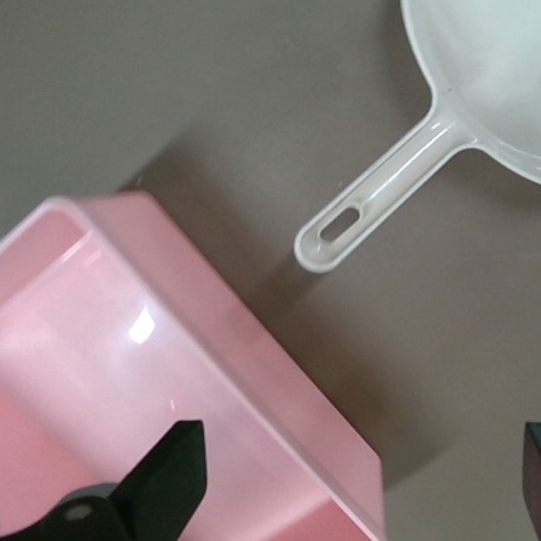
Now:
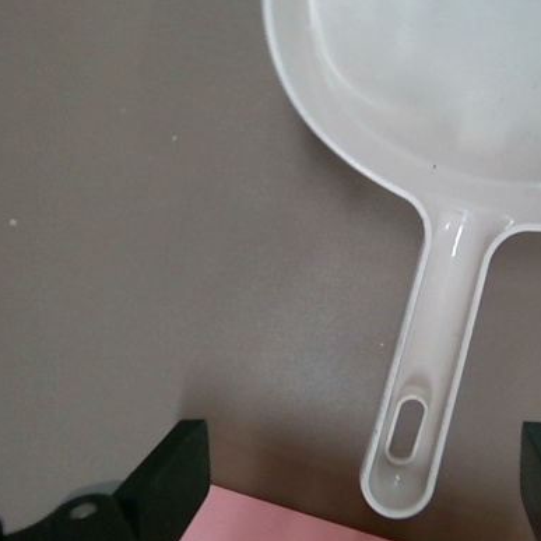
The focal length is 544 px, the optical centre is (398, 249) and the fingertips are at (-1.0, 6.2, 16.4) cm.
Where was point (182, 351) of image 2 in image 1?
[201, 102]
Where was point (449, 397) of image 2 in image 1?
[374, 223]
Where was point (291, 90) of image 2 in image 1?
out of view
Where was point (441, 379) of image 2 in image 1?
[377, 209]
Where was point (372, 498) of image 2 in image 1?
[298, 248]
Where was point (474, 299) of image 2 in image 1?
[424, 177]
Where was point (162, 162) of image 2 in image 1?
out of view
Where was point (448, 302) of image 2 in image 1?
[410, 168]
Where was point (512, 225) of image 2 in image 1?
[478, 143]
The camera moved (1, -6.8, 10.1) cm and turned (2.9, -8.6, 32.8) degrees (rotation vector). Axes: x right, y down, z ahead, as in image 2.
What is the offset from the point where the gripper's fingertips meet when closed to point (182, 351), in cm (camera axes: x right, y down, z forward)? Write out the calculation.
In image 1: (201, 102)
Lens distortion: small
Corrected for the turn = (201, 102) rotated by (-2.9, 8.6, -32.8) degrees = (249, 237)
Shift in y = 237 - 351 = -114 px
Pixels from centre = 237 - 249 = -12 px
Depth = (focal length * move down - pixels from centre * move ahead) / shift = (544 * (-6.8) - (-12) * 10.1) / (-114) = (-3699.2 - (-121.2)) / (-114) = -3578 / (-114) = 31.4 cm
Right of the camera = (x - centre x) * depth / focal length = (182 - 398) * 31.4 / 544 = -12.5 cm
Down from the camera = (y - centre y) * depth / focal length = (351 - 249) * 31.4 / 544 = 5.9 cm
From the fingertips = (right, down, depth) - fingertips = (-12.5, 5.9, 31.4) - (-1.0, 6.2, 16.4) = (-11.5, -0.3, 15.0) cm
Between the fingers? no
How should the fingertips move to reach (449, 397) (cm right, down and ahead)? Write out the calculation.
In image 1: (374, 223)
Lens distortion: small
Corrected for the turn = (374, 223) rotated by (-2.9, 8.6, -32.8) degrees = (449, 243)
Shift in y = 243 - 397 = -154 px
Pixels from centre = 243 - 249 = -6 px
Depth = (focal length * move down - pixels from centre * move ahead) / shift = (544 * (-6.8) - (-6) * 10.1) / (-154) = (-3699.2 - (-60.6)) / (-154) = -3638.6 / (-154) = 23.6 cm
Right of the camera = (x - centre x) * depth / focal length = (449 - 398) * 23.6 / 544 = 2.2 cm
Down from the camera = (y - centre y) * depth / focal length = (397 - 249) * 23.6 / 544 = 6.4 cm
From the fingertips = (right, down, depth) - fingertips = (2.2, 6.4, 23.6) - (-1.0, 6.2, 16.4) = (3.2, 0.2, 7.2) cm
Between the fingers? no
